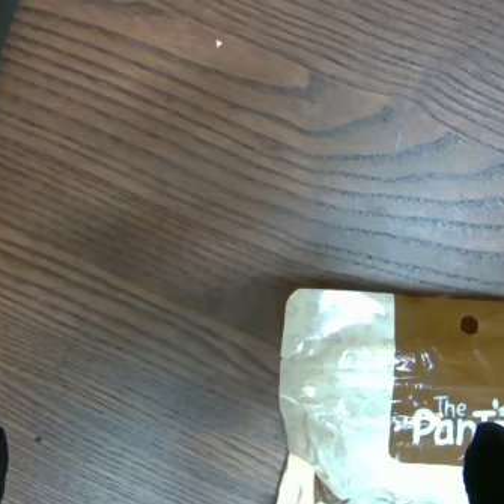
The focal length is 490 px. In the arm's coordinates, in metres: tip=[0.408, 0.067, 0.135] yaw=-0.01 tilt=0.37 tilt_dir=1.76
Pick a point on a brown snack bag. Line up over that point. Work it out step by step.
Brown snack bag: at (409, 367)
Going straight down, the gripper lands at: (248, 314)
Gap right in the picture ≈ 0.064 m
Gap up in the picture ≈ -0.010 m
Picture right, in the arm's axes = (cos(yaw), sin(yaw)) = (cos(-0.01), sin(-0.01)) = (1.000, -0.010)
Picture up, in the arm's axes = (-sin(yaw), cos(yaw)) = (0.010, 1.000)
Move = gap right * picture right + gap up * picture up = 0.064 * (1.000, -0.010) + (-0.010) * (0.010, 1.000) = (0.064, -0.011) m
New position = tip + move = (0.408, 0.067) + (0.064, -0.011) = (0.472, 0.056) m
Length of the move = sqrt(0.064^2 + (-0.011)^2) = 0.065 m
Already lined up (within 0.02 m)? 0.065 >= 0.02, so no
